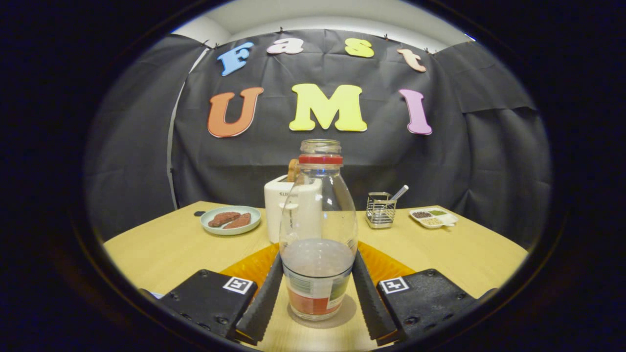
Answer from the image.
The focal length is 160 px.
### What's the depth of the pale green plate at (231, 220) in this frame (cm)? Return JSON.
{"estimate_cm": 44.1}

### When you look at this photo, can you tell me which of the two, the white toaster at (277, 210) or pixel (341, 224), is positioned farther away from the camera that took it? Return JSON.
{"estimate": "white toaster at (277, 210)"}

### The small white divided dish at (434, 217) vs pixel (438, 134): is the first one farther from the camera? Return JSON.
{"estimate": false}

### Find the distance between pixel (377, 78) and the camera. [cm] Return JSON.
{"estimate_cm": 63.5}

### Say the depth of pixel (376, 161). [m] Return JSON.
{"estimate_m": 0.660}

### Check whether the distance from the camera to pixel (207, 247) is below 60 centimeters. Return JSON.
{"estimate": true}

